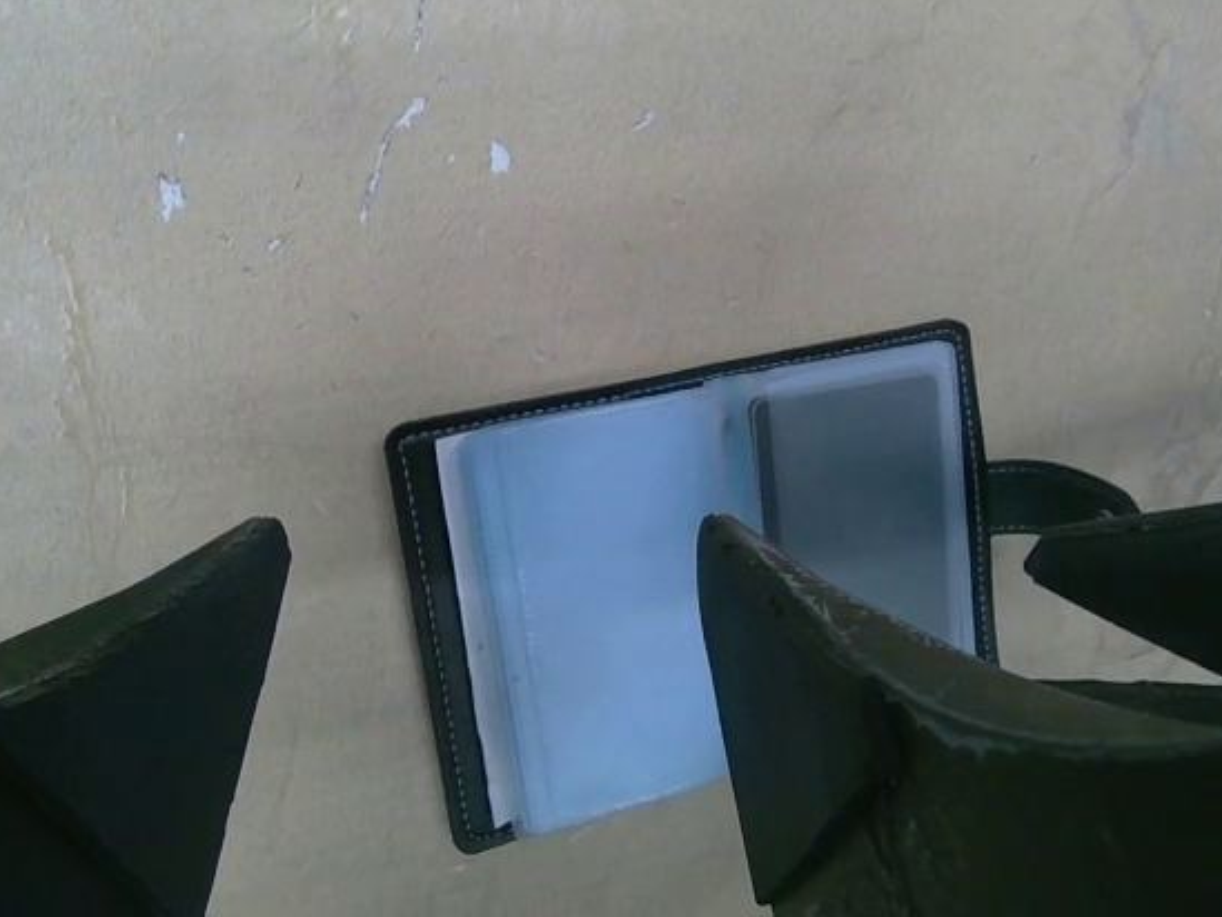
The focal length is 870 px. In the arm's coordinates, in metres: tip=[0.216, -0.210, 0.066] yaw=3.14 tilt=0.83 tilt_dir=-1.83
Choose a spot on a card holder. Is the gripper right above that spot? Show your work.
Card holder: at (553, 515)
Spot straight below the gripper: (443, 495)
Offset right in the image ≈ 0.025 m
Offset up in the image ≈ -0.005 m
Image right, in the arm's axes = (cos(yaw), sin(yaw)) = (cos(3.14), sin(3.14)) = (-1.000, 0.002)
Image up, in the arm's axes = (-sin(yaw), cos(yaw)) = (-0.002, -1.000)
Move = offset right × image right + offset up × image up = 0.025 × (-1.000, 0.002) + (-0.005) × (-0.002, -1.000) = (-0.025, 0.005) m
New position = tip + move = (0.216, -0.210) + (-0.025, 0.005) = (0.191, -0.205) m
Distance to move = √((-0.025)² + 0.005²) = 0.025 m
Lined up (within 0.02 m)? 0.025 ≥ 0.02, so no
